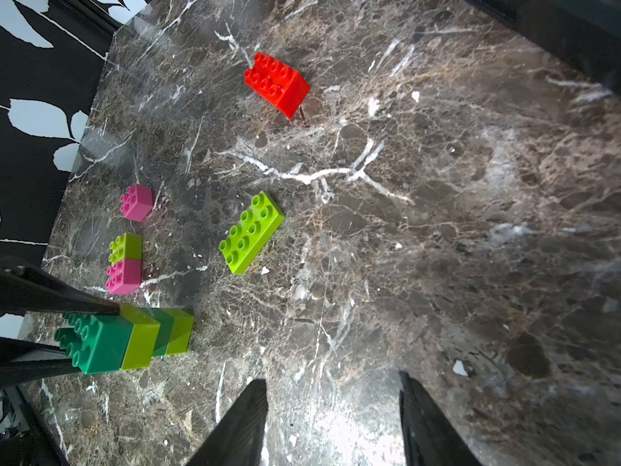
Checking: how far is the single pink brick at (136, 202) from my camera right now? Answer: 0.345 m
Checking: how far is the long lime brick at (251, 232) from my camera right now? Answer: 0.223 m
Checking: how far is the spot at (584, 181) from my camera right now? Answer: 0.113 m
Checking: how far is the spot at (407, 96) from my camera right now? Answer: 0.178 m
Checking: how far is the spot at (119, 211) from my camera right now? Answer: 0.418 m
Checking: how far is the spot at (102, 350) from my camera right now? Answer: 0.189 m
